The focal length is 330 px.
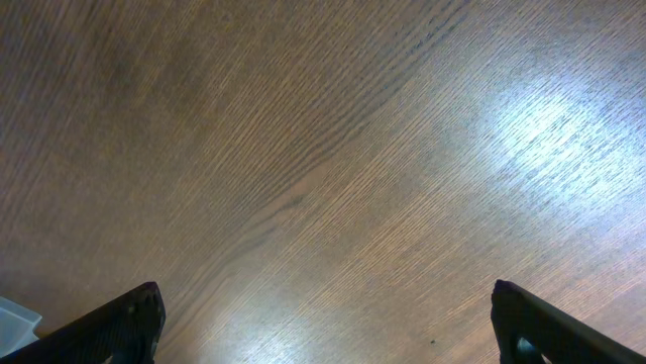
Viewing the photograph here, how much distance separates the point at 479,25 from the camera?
0.684ft

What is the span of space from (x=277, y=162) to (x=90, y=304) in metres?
0.238

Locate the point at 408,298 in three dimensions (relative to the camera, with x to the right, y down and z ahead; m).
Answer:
(0.081, 0.109, 0.301)

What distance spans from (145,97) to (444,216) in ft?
0.799

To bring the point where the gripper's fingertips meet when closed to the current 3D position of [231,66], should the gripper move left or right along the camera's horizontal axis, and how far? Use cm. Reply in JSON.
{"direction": "left", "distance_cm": 6.0}

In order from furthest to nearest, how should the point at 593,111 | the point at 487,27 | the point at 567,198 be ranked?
the point at 567,198
the point at 593,111
the point at 487,27

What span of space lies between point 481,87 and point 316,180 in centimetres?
13.4

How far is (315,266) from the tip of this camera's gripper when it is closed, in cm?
19.7

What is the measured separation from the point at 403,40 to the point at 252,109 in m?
0.112

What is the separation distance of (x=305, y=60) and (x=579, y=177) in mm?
226

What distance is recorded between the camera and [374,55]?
0.217 meters

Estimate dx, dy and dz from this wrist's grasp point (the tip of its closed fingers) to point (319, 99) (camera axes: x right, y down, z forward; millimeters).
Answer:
(0, -91, 134)

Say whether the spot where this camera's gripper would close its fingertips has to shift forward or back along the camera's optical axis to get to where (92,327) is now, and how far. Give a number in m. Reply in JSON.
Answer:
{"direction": "back", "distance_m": 0.024}

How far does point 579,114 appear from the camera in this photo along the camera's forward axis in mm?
230

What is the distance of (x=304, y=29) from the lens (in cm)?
21.1

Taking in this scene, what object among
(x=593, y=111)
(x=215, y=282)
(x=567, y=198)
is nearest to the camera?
(x=593, y=111)

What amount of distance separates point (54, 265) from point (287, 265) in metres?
0.211

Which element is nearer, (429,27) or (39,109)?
(429,27)

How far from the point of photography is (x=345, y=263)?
0.286 metres

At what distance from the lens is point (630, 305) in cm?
30.1

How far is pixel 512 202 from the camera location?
0.259 metres

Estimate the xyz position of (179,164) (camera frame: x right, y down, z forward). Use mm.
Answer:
(-108, -13, 251)

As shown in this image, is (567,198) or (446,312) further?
(446,312)

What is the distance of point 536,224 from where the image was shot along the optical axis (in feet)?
0.878

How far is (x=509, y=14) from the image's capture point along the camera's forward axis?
0.675ft

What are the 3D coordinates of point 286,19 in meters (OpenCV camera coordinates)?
(-0.022, -0.103, 0.209)

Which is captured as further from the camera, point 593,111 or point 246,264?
point 246,264
